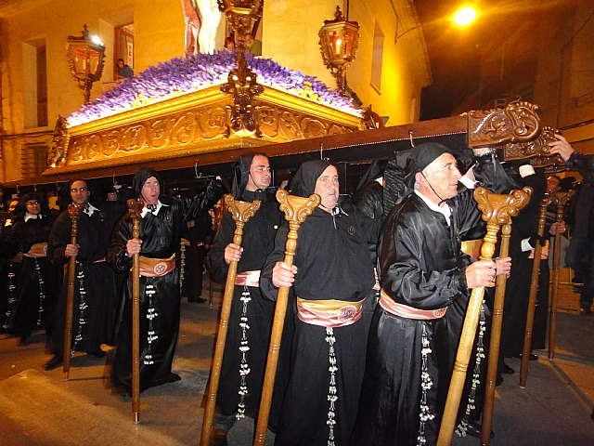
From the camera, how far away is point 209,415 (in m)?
2.70

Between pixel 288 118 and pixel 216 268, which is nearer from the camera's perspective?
pixel 216 268

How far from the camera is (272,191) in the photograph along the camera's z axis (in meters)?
3.79

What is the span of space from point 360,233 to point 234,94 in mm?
2888

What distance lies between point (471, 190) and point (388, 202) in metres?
0.77

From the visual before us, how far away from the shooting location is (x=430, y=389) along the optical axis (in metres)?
2.36

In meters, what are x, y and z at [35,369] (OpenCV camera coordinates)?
(-3.32, 1.86, 4.70)

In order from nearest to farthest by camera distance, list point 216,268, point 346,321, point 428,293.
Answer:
point 428,293
point 346,321
point 216,268

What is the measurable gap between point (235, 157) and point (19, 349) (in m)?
4.60

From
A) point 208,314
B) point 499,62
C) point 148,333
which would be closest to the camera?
point 148,333

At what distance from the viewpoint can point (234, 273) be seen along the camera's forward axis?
2.76 meters

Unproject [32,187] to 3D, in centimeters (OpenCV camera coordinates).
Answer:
(-494, -67, 689)

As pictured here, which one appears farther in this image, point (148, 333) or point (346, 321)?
point (148, 333)

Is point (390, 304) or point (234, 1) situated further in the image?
point (234, 1)

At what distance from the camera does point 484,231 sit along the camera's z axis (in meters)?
3.07

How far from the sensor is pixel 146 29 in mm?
9648

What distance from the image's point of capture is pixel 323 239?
2.63 m

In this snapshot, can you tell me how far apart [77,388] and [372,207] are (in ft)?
12.5

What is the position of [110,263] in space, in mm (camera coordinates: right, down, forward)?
(-1943, 421, 3855)

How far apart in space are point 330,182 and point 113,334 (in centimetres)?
310

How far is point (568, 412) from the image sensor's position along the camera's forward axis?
370 centimetres

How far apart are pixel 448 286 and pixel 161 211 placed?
10.3ft

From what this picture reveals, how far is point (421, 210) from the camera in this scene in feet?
7.61
